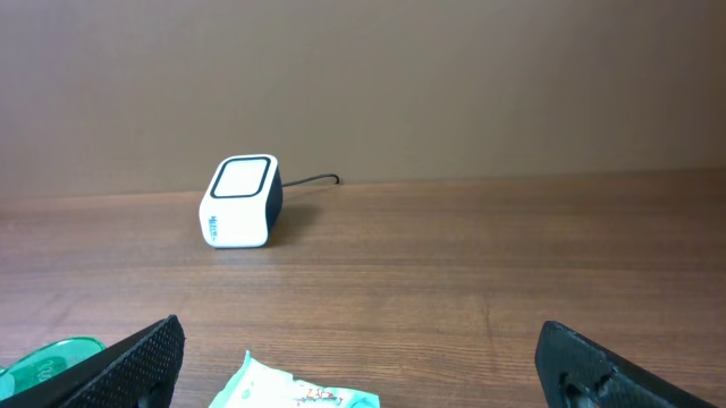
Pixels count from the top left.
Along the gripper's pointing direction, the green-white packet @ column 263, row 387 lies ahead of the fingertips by 10.8 centimetres.
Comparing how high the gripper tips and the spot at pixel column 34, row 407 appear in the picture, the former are higher.
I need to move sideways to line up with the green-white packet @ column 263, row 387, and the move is 6.8 centimetres to the left.
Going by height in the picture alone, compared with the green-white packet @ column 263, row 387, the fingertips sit higher.
